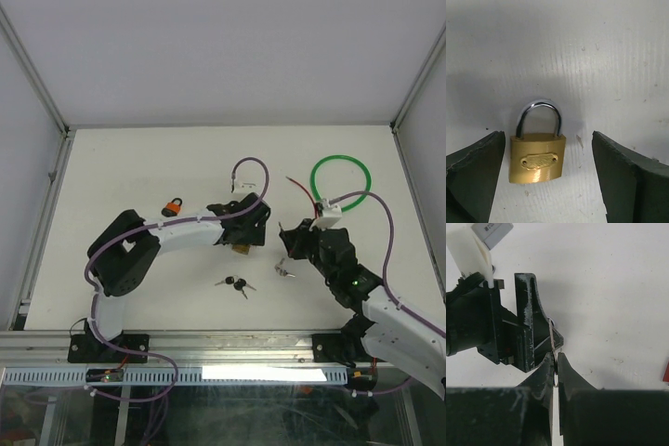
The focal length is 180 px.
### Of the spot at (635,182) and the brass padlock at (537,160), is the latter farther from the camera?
Yes

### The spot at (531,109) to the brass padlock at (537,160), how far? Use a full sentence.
The vector from the spot at (531,109) to the brass padlock at (537,160) has a length of 43mm.

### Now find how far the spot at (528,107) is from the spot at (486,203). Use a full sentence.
The 3D distance between the spot at (486,203) and the spot at (528,107) comes to 78mm.

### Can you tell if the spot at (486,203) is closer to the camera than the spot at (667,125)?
Yes

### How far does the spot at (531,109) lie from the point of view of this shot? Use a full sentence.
From the lens, the spot at (531,109) is about 154mm away.

